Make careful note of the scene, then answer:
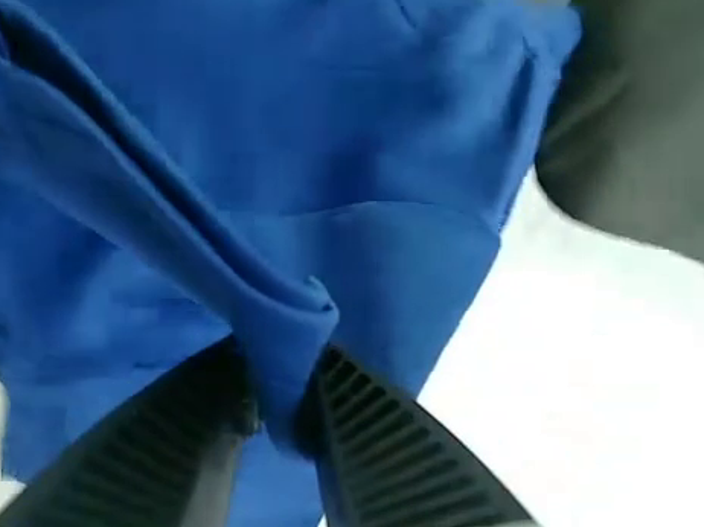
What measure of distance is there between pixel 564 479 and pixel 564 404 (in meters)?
0.032

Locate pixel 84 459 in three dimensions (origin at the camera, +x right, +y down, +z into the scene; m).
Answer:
(-0.036, 0.027, 0.093)

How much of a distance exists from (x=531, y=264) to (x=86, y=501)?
0.184 meters

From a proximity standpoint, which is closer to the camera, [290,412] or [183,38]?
[290,412]

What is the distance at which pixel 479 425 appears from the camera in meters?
0.258

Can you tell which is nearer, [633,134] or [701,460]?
[633,134]

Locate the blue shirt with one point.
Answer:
(197, 157)

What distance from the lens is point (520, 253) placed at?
23.9 cm

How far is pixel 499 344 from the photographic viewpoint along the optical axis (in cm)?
24.9

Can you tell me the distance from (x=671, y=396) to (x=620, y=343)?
3.1 cm

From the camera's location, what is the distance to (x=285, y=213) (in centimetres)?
20.2

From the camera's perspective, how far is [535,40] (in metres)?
0.185

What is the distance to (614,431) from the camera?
26.4cm

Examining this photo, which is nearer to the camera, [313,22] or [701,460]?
[313,22]

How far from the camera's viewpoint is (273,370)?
0.399ft

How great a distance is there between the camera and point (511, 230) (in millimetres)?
236

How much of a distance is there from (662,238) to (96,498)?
158 mm

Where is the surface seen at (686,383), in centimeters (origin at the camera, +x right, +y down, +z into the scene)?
(12.2, 4.4, 26.0)
